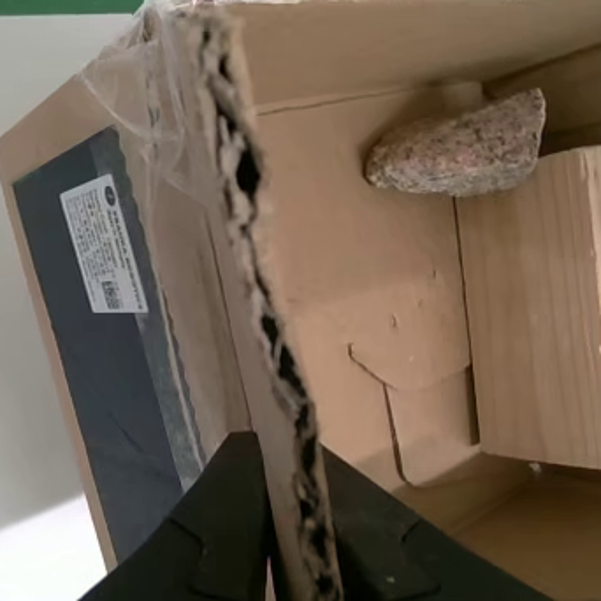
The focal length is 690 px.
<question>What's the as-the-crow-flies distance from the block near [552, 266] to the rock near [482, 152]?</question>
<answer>The distance is about 5 cm.</answer>
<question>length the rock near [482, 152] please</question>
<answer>around 7 cm</answer>
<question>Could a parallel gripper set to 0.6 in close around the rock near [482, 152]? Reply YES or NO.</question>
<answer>NO</answer>
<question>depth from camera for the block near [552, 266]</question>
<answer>Depth: 27 cm.</answer>
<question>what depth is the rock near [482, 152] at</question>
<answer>That's 26 cm.</answer>
